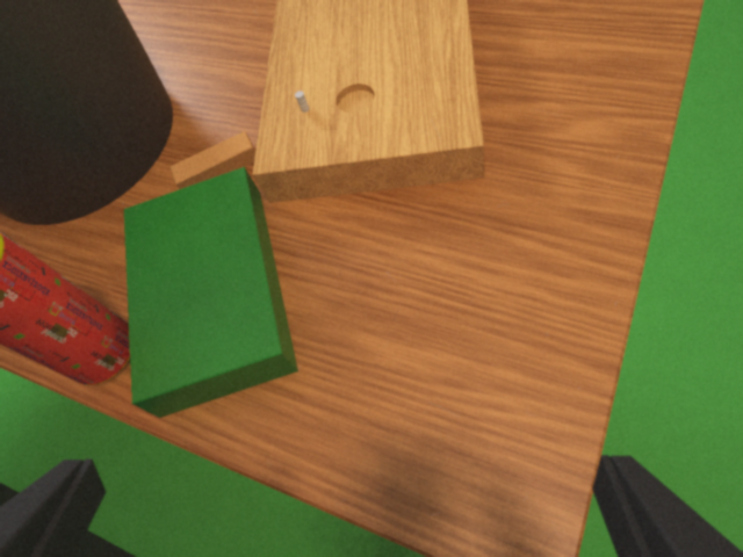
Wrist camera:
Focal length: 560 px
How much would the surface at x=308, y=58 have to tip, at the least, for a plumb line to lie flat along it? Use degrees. 90 degrees
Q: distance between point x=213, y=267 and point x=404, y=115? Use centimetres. 17.8 centimetres
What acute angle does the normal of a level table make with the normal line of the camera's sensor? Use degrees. 31 degrees
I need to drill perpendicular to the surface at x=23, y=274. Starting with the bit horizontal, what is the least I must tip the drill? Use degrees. 0 degrees
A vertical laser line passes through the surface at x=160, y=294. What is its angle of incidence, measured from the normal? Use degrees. 0 degrees
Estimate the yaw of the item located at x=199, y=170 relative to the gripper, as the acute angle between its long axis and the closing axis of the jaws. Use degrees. 24 degrees
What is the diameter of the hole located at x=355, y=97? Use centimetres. 3.1 centimetres
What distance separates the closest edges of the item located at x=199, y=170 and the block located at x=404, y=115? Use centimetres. 1.3 centimetres
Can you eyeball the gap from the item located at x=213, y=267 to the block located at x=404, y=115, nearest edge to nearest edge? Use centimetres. 0.5 centimetres
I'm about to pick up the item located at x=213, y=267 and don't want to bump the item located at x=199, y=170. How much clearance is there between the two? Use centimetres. 2.5 centimetres
